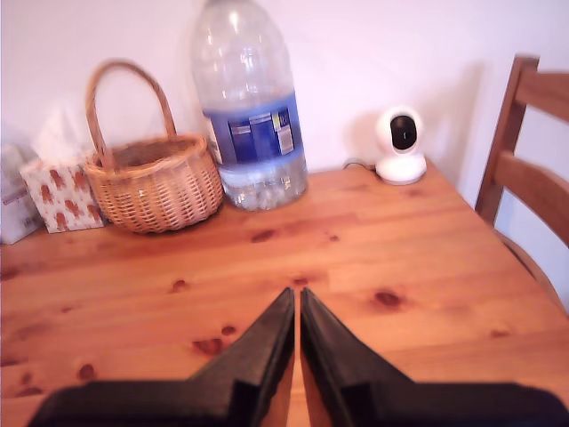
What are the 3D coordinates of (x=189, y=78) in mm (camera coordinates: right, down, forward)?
(-172, -233, 688)

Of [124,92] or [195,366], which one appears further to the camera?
[124,92]

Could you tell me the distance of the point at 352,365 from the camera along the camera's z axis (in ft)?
0.273

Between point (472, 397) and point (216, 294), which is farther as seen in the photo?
point (216, 294)

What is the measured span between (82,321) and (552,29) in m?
0.817

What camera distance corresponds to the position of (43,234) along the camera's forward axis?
2.497ft

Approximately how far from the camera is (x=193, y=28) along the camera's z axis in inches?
25.37

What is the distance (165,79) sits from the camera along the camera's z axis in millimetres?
690

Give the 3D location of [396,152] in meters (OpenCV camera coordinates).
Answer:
(0.174, -0.103, 0.658)

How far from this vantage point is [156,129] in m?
0.738

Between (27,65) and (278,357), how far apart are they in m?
0.794

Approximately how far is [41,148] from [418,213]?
0.664 meters

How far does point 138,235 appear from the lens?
687 millimetres

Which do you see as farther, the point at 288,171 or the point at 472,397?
the point at 288,171

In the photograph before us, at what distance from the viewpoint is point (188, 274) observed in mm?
551

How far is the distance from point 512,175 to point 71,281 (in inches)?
26.51

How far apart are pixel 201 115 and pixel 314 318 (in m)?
0.669

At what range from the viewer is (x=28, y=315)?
20.95 inches

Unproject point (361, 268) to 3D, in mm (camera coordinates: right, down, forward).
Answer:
(87, 64, 494)

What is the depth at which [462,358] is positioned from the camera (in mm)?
356

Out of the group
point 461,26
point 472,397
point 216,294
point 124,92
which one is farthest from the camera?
point 124,92

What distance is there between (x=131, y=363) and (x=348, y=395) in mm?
413

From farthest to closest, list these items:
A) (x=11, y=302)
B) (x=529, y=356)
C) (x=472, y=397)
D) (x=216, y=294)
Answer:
(x=11, y=302) > (x=216, y=294) > (x=529, y=356) > (x=472, y=397)
